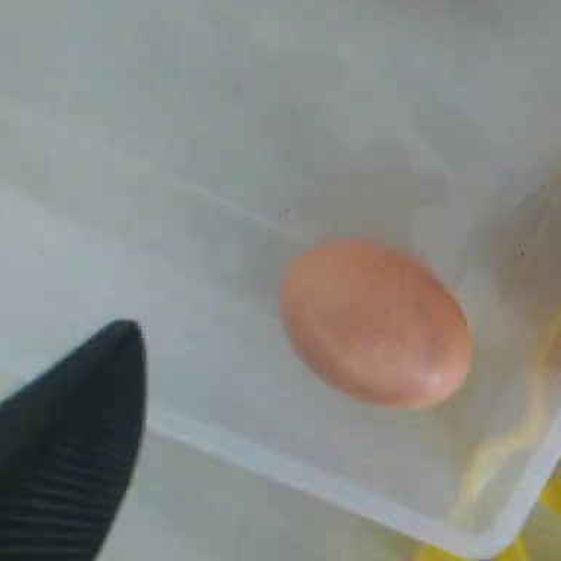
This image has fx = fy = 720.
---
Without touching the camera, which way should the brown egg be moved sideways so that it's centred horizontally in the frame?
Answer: left
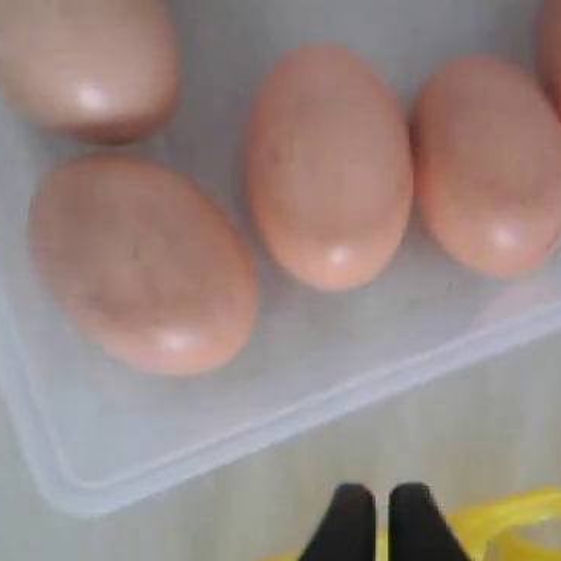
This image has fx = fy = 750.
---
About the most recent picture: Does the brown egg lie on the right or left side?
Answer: left
